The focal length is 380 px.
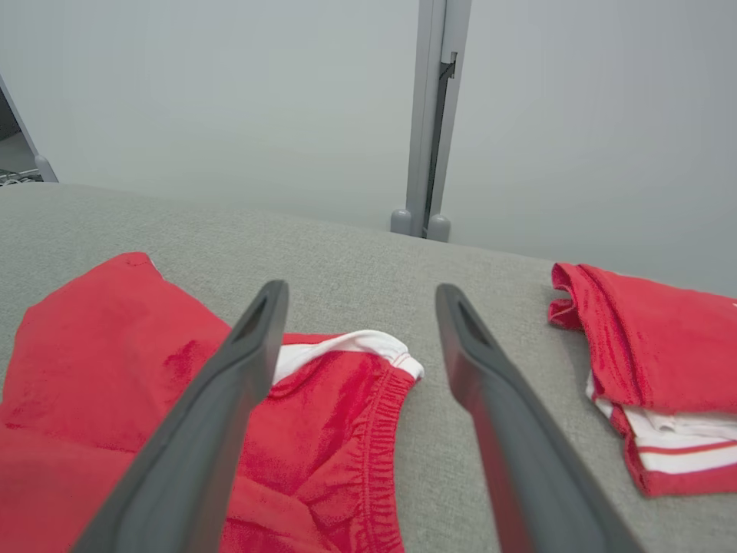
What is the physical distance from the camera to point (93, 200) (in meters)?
0.483

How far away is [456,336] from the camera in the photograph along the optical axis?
8.7 cm

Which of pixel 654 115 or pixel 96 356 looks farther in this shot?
pixel 654 115

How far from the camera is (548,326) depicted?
0.290 m

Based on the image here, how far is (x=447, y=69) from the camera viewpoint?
540 mm

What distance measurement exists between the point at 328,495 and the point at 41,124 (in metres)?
1.140

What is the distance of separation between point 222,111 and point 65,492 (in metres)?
0.676

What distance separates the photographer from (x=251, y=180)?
29.99 inches

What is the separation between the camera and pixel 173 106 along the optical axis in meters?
0.717

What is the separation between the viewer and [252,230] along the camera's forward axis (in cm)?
41.1

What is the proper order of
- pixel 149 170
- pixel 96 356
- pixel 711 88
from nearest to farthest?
pixel 96 356, pixel 711 88, pixel 149 170

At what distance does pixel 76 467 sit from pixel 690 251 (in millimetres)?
760

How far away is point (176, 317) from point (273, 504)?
0.137m

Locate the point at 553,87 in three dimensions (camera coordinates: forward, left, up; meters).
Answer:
(0.503, -0.251, 0.258)

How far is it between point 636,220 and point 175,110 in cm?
83.7

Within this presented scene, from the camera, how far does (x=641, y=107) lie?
48.5 centimetres

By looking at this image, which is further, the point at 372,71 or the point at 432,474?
the point at 372,71

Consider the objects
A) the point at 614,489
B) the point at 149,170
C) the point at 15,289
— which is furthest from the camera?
the point at 149,170

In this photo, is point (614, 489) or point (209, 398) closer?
point (209, 398)

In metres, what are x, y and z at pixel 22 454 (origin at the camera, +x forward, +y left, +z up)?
(0.173, 0.166, -0.086)

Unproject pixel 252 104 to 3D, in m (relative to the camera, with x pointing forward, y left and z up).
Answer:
(0.660, 0.207, 0.308)

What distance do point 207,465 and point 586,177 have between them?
2.082 feet

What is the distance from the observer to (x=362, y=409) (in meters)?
0.201
